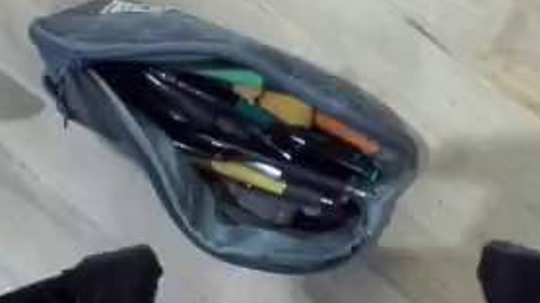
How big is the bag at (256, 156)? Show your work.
Physical size: about 22.0 cm
Endpoints: (34, 45), (387, 222)
Size in pixels = sqrt((387 - 34)^2 + (222 - 45)^2) = 395 px
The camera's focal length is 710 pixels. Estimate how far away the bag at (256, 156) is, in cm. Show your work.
Depth = focal length * physical size / size in pixels = 710 * 22.0 / 395 = 39.5 cm
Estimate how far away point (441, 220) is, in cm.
43.9
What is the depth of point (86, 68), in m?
0.372
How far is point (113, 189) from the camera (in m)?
0.471
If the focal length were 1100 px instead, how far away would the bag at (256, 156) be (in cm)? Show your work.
Depth = focal length * physical size / size in pixels = 1100 * 22.0 / 395 = 61.3 cm
